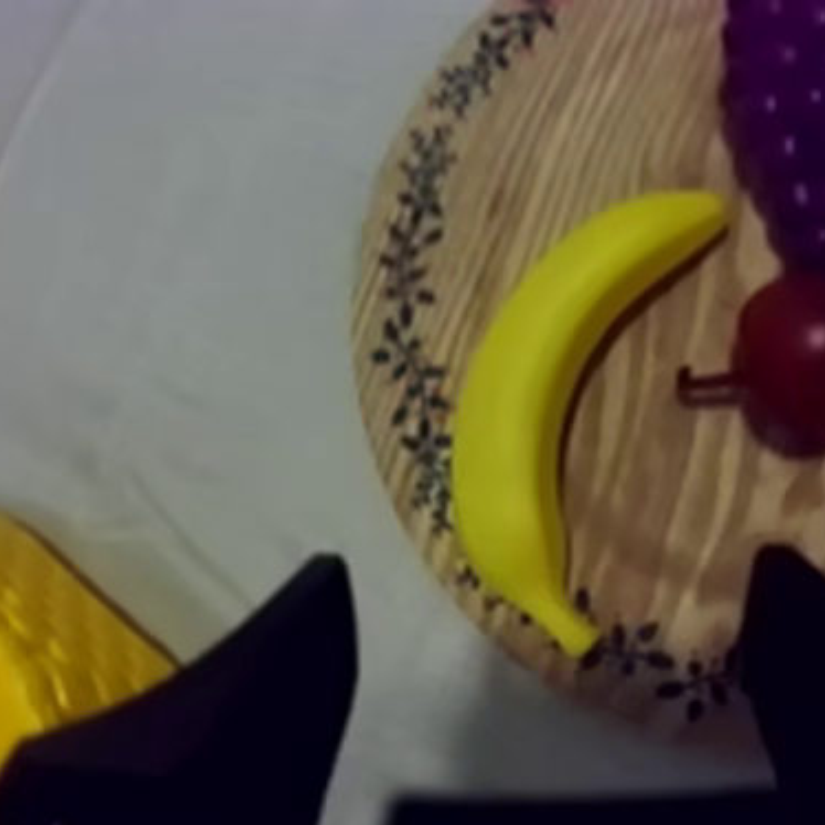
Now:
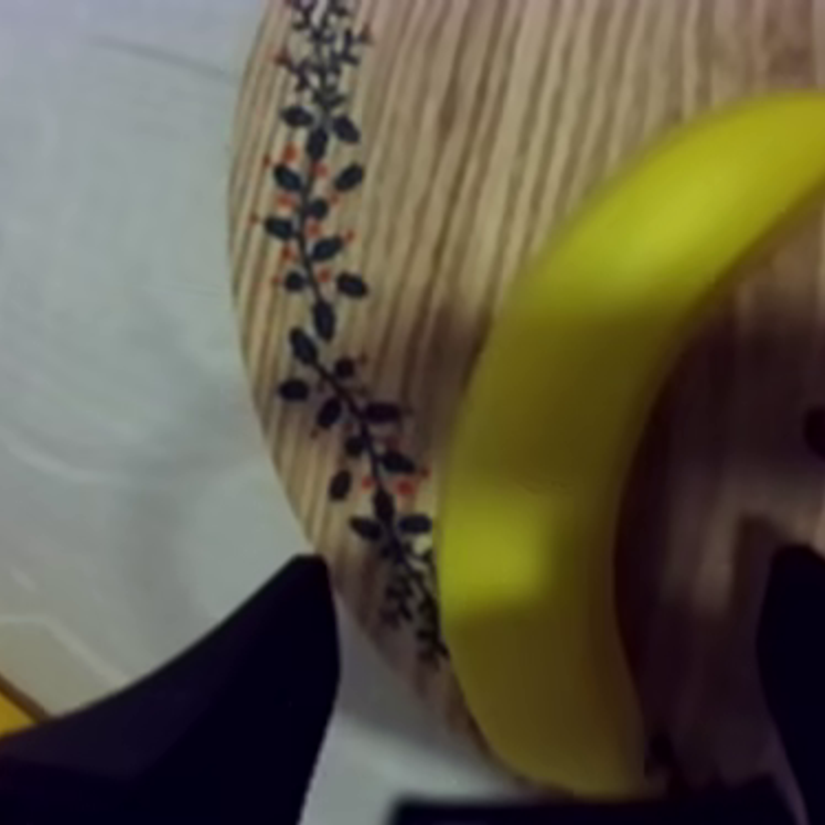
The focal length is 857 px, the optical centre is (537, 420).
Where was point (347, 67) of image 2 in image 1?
[440, 174]
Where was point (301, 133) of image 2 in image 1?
[408, 209]
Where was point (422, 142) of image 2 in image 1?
[477, 219]
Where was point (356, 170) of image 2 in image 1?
[438, 232]
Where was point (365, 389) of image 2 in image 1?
[425, 357]
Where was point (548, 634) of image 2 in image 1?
[513, 474]
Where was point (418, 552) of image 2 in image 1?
[441, 459]
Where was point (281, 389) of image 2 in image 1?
[373, 355]
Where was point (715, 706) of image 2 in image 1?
[622, 573]
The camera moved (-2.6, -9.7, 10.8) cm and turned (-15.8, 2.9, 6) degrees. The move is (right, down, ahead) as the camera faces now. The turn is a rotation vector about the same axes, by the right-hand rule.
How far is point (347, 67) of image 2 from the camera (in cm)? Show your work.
In image 1: (440, 174)
Lens distortion: too large to triangulate
Estimated depth ≈ 18.0 cm
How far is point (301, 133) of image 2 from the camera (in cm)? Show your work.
In image 1: (408, 209)
Lens distortion: too large to triangulate
Estimated depth ≈ 18.4 cm
